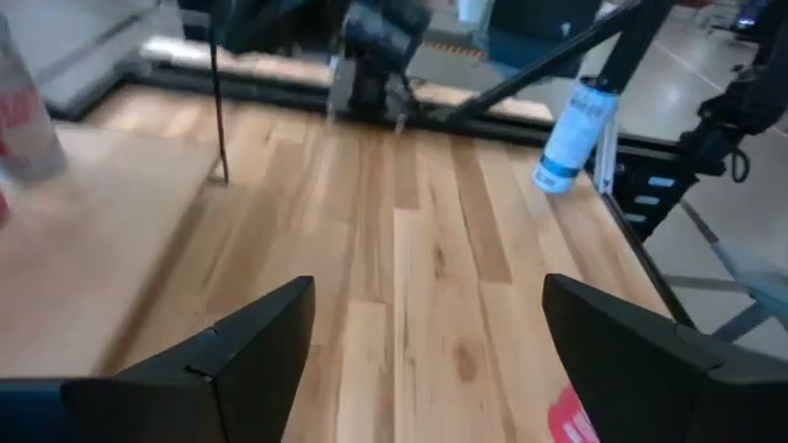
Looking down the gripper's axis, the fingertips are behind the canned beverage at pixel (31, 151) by 25.0 centimetres.
